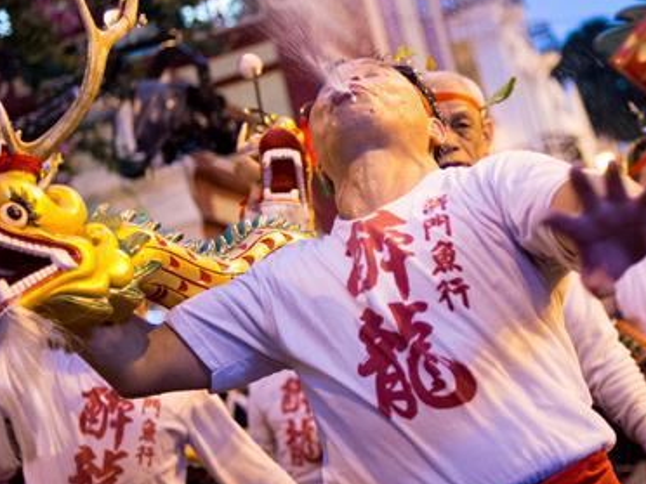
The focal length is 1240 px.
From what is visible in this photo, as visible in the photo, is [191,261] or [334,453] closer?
[334,453]

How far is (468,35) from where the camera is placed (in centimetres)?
3894

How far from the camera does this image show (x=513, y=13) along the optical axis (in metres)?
45.0

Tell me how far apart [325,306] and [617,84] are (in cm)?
102

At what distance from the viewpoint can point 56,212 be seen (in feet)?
9.02

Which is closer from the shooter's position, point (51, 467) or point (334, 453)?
point (334, 453)

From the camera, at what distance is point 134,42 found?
1216 centimetres

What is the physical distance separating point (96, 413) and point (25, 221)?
191cm

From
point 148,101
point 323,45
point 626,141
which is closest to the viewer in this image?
point 323,45

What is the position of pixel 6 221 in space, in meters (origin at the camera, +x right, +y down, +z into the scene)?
(-0.68, -0.05, 2.75)

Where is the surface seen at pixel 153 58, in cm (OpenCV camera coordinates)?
(-132, -145, 995)

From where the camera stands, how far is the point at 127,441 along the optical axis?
14.9 feet

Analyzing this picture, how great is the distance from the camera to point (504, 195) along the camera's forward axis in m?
2.52

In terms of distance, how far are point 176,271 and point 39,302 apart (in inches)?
33.8

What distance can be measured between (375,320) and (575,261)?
43cm

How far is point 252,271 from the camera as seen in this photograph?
2.79m

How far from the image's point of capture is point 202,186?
725 cm

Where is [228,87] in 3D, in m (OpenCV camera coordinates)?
(-1.58, -2.61, 21.15)

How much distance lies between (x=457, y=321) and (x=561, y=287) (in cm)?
31

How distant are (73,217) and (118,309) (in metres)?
0.25

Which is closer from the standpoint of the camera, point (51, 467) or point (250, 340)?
point (250, 340)

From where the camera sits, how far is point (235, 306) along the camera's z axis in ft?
9.04

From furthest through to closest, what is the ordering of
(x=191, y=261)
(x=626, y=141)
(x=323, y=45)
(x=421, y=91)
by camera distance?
(x=626, y=141) > (x=323, y=45) > (x=191, y=261) > (x=421, y=91)
